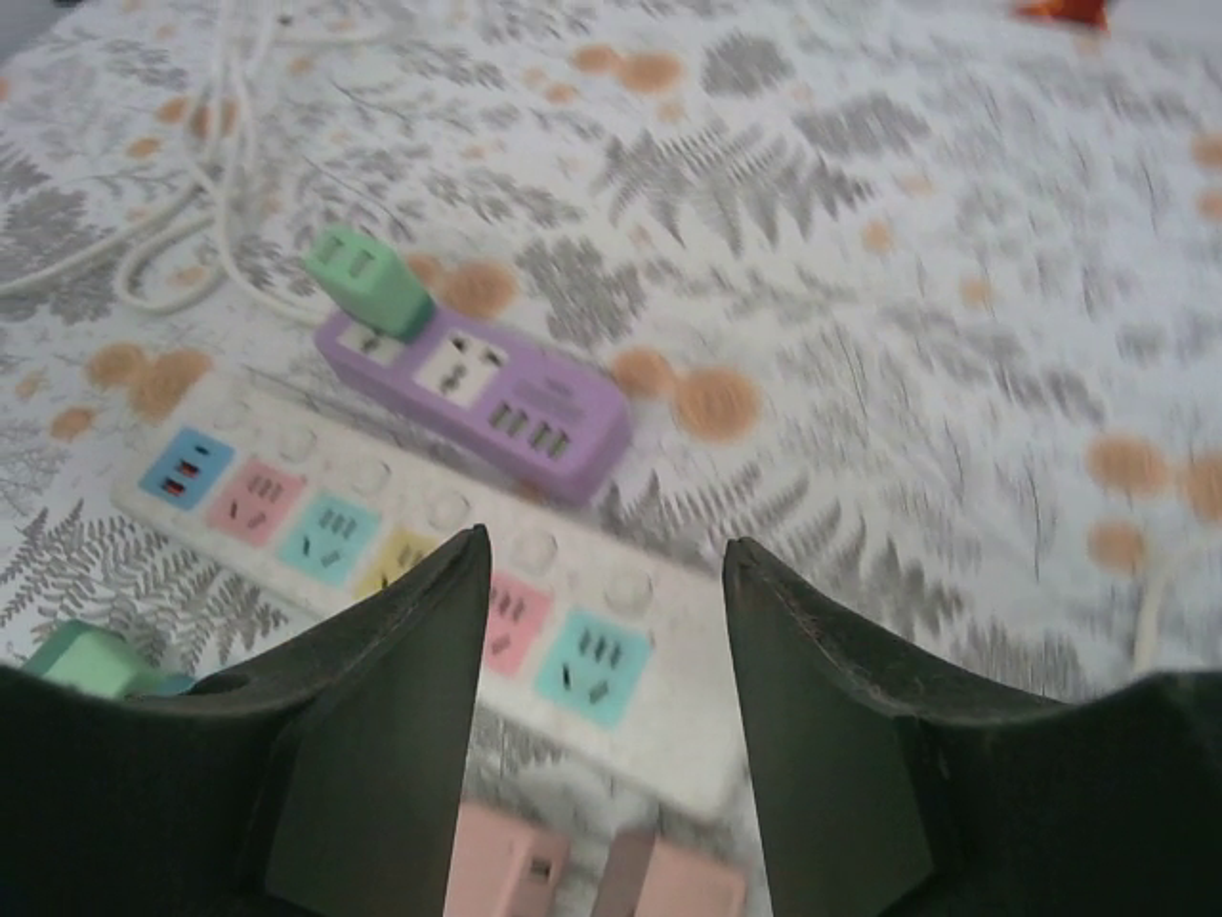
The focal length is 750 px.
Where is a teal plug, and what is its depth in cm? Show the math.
Pixel: (358, 268)
Edges: (322, 233), (419, 330)
Size in the image = √((419 - 322)² + (330 - 233)²) = 137 px
Real size ≈ 5.9 cm
Distance from the camera = focal length × real size / size in the image = 750 × 5.9 / 137 = 32.3 cm
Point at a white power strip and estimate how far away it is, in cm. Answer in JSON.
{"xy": [608, 644], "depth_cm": 27.7}
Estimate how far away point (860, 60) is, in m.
0.458
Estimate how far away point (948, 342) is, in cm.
35.5
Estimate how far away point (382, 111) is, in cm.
49.3
